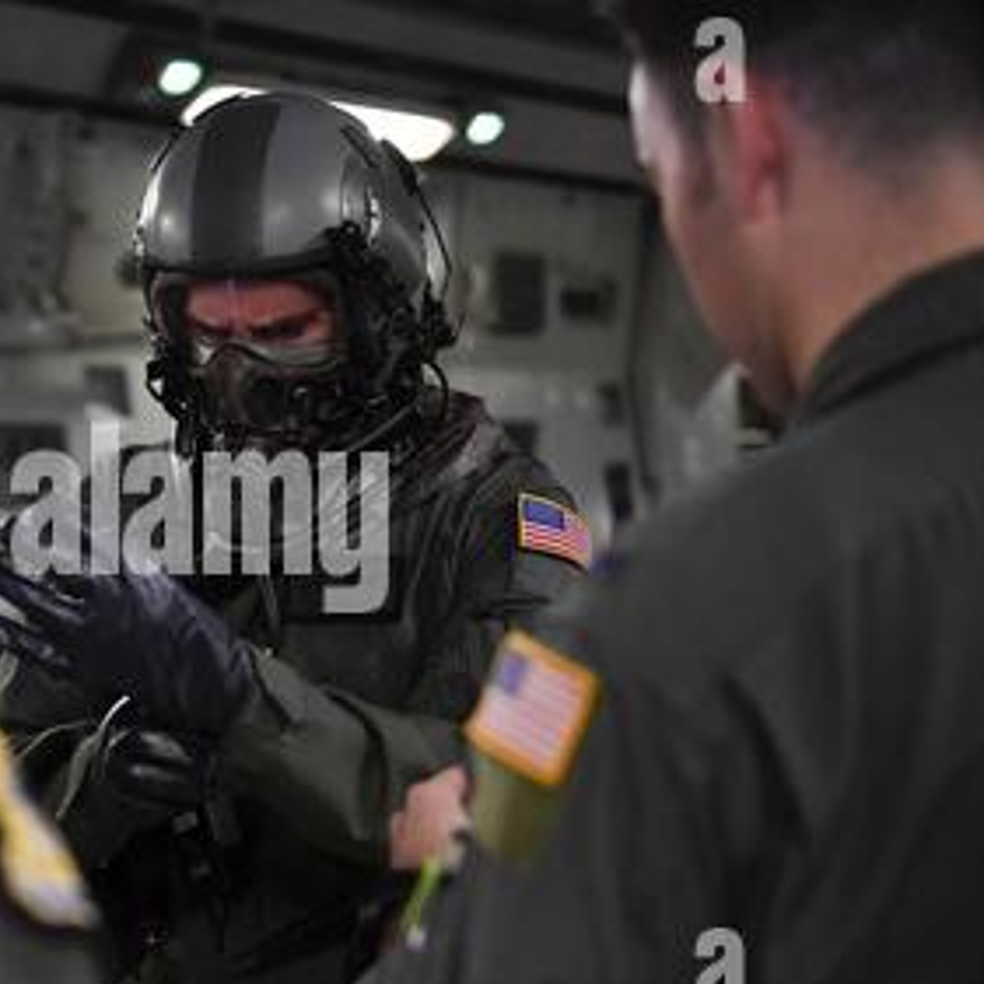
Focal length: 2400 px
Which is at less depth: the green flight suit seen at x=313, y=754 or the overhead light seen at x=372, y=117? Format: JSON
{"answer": "green flight suit"}

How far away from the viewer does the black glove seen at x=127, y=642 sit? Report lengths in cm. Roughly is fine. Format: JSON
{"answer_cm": 196}

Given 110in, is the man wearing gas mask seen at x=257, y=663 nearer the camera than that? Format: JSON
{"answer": true}

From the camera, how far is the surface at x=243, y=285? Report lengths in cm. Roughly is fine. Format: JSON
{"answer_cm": 216}

